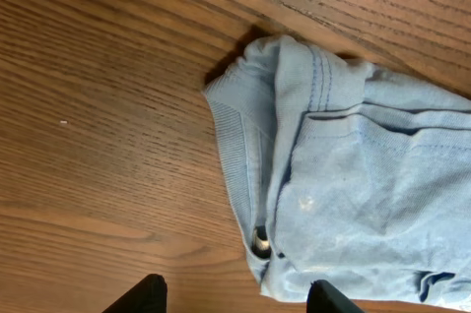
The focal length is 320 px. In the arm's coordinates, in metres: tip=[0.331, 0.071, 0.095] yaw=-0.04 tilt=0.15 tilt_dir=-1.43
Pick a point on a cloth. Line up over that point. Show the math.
Cloth: at (390, 176)
Spot straight below the gripper: (233, 132)
Offset right in the picture ≈ 0.087 m
Offset up in the picture ≈ -0.017 m
Picture right, in the arm's axes = (cos(yaw), sin(yaw)) = (cos(-0.04), sin(-0.04)) = (0.999, -0.040)
Picture up, in the arm's axes = (-sin(yaw), cos(yaw)) = (0.040, 0.999)
Move = offset right * picture right + offset up * picture up = 0.087 * (0.999, -0.040) + (-0.017) * (0.040, 0.999) = (0.086, -0.020) m
Goal = tip + move = (0.331, 0.071) + (0.086, -0.020) = (0.417, 0.051) m
Length of the move = sqrt(0.086^2 + (-0.020)^2) = 0.088 m
Lined up before moving (within 0.02 m)? 0.088 >= 0.02, so no
